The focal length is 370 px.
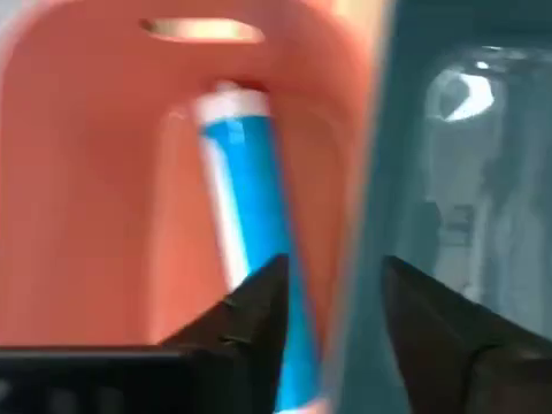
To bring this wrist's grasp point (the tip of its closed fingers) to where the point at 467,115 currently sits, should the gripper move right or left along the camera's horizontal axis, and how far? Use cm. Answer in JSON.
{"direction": "right", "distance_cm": 11.2}

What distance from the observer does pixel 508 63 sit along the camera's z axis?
23.7 cm

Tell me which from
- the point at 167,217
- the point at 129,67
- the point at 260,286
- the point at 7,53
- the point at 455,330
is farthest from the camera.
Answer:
the point at 167,217

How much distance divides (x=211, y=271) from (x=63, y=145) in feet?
0.435

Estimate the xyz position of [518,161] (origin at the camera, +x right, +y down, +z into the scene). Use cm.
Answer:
(16.4, -3.1, 23.7)

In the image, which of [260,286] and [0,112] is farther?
[0,112]

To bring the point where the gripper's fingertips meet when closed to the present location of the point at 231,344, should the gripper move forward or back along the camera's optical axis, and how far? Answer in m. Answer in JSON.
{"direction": "back", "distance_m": 0.049}

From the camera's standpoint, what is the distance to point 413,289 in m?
0.079

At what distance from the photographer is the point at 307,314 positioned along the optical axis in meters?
0.261

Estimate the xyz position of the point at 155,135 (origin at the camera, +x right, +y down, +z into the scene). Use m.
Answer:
(-0.095, -0.058, 0.309)

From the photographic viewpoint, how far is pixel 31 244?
0.784 feet

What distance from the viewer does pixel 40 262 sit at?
9.64 inches

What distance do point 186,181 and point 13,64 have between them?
0.424ft

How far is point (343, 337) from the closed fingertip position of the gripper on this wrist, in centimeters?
6.6

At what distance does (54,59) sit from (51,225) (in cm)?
10.1

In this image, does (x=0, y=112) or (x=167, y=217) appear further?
(x=167, y=217)

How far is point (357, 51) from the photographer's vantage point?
18.0 cm

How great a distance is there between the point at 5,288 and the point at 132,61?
15.5 cm

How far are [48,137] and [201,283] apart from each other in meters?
0.144

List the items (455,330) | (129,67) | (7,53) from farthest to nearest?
1. (129,67)
2. (7,53)
3. (455,330)

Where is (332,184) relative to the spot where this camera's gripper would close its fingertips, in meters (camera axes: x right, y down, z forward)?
(0.022, -0.036, 0.163)

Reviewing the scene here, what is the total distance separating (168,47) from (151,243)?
6.19 inches

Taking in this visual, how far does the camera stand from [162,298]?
0.312m

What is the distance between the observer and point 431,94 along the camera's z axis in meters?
0.252

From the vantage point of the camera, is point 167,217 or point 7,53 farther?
point 167,217

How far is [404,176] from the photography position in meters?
0.256

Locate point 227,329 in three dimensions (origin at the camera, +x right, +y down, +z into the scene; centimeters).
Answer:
(-0.8, 2.1, 6.5)
